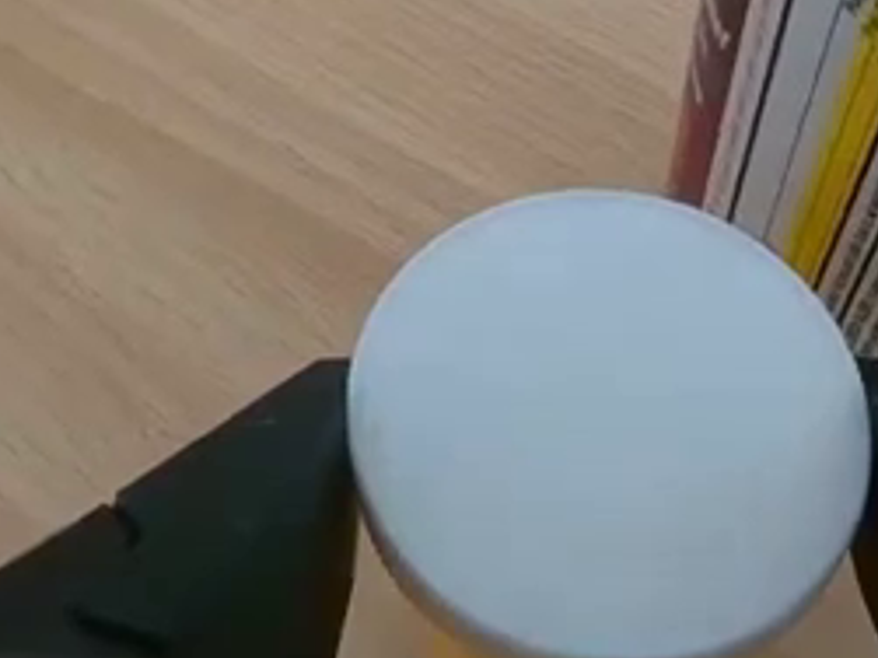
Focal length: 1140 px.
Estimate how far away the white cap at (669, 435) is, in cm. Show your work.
Physical size ~ 4.3 cm
Edge pixels: (351, 435), (865, 435)
Apparent size = 865 - 351 = 514 px
Depth = focal length * physical size / apparent size = 1140 * 4.3 / 514 = 9.5 cm
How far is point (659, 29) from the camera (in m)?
0.215
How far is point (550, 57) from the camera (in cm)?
21.0
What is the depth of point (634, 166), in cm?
19.6
